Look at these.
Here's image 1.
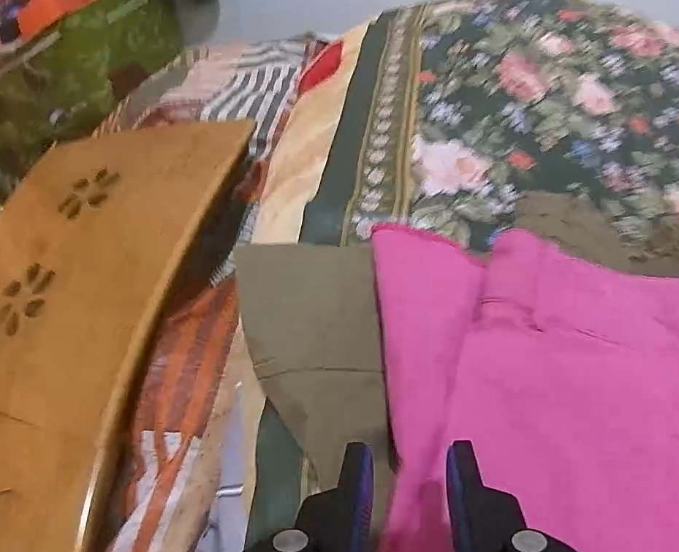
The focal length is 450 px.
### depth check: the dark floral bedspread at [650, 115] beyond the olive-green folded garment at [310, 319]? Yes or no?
yes

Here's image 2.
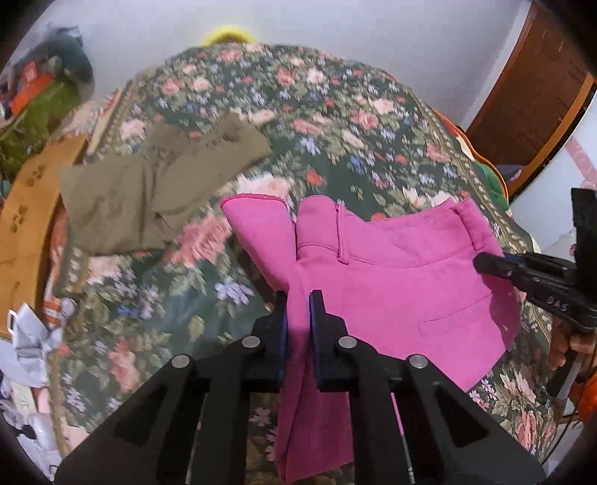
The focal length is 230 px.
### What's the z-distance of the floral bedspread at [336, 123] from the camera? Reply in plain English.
From the lens, the floral bedspread at [336, 123] is about 338 mm away.

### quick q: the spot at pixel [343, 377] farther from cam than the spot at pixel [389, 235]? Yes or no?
no

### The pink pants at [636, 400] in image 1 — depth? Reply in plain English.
The estimated depth of the pink pants at [636, 400] in image 1 from the camera is 145 mm.

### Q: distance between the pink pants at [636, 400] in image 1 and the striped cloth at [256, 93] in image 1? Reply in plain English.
The actual distance between the pink pants at [636, 400] in image 1 and the striped cloth at [256, 93] in image 1 is close to 561 mm.

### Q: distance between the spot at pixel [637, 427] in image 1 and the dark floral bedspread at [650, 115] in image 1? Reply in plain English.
Taking depth into account, the spot at pixel [637, 427] in image 1 and the dark floral bedspread at [650, 115] in image 1 are 332 mm apart.

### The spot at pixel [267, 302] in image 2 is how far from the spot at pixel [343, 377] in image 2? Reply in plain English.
The actual distance between the spot at pixel [343, 377] in image 2 and the spot at pixel [267, 302] in image 2 is close to 111 mm.

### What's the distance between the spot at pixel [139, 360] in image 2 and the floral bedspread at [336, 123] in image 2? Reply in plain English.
A straight line from the spot at pixel [139, 360] in image 2 to the floral bedspread at [336, 123] in image 2 would be 395 mm long.

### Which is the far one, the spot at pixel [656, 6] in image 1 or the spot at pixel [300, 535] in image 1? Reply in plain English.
For the spot at pixel [656, 6] in image 1 versus the spot at pixel [300, 535] in image 1, the deeper object is the spot at pixel [656, 6] in image 1.

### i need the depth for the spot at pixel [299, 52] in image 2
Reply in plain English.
Measured from the camera, the spot at pixel [299, 52] in image 2 is 465 mm away.

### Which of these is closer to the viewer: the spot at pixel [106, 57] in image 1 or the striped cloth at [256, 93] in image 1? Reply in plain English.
Of the spot at pixel [106, 57] in image 1 and the striped cloth at [256, 93] in image 1, the one in front from the camera's view is the striped cloth at [256, 93] in image 1.

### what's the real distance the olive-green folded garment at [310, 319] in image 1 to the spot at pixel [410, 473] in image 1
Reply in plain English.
The estimated distance from the spot at pixel [410, 473] in image 1 to the olive-green folded garment at [310, 319] in image 1 is 87 mm.

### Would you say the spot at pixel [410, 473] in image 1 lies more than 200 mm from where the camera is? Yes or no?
no

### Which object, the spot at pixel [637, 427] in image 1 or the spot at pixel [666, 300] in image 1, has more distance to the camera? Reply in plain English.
Comparing how far the spot at pixel [637, 427] in image 1 and the spot at pixel [666, 300] in image 1 are from the camera, the farther is the spot at pixel [666, 300] in image 1.

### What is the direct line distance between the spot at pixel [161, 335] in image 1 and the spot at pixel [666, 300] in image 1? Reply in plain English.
The Euclidean distance from the spot at pixel [161, 335] in image 1 to the spot at pixel [666, 300] in image 1 measures 332 mm.

